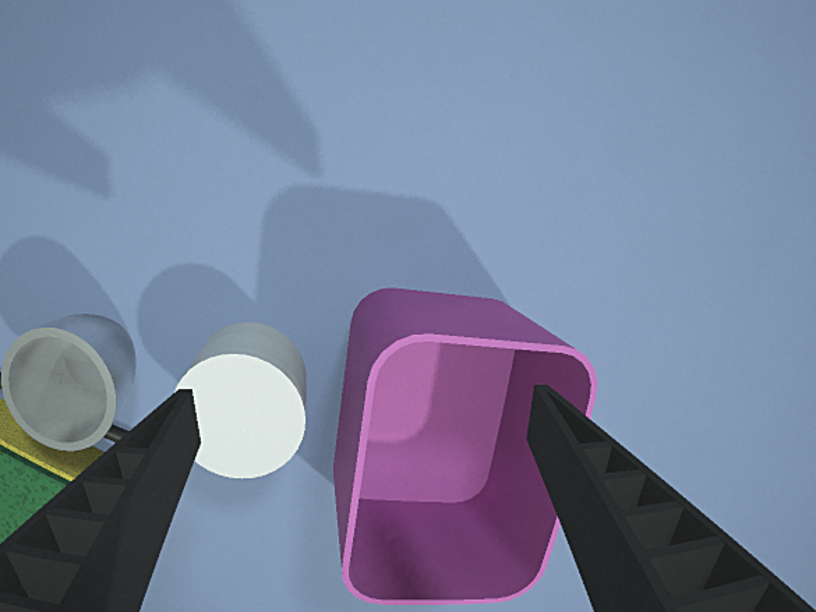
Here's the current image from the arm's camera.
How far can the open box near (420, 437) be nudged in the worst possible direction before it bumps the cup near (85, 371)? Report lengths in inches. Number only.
3.1
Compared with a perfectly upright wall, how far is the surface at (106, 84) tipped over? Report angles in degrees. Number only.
90
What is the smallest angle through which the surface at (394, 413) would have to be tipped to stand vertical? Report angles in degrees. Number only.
90
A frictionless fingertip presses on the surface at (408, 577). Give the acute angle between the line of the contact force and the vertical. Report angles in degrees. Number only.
90
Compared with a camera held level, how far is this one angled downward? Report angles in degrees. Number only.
74
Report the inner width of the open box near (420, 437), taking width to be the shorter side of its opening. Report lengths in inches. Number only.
2.7
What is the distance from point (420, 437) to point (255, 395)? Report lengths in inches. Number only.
3.3
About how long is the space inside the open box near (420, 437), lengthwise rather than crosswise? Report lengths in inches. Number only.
3.6
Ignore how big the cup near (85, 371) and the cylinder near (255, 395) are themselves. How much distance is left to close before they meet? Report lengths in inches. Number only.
0.7
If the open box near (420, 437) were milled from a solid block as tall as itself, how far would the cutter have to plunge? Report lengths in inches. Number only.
2.7
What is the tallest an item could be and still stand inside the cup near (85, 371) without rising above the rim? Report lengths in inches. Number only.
1.6
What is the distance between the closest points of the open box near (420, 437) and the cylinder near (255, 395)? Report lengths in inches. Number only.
0.6
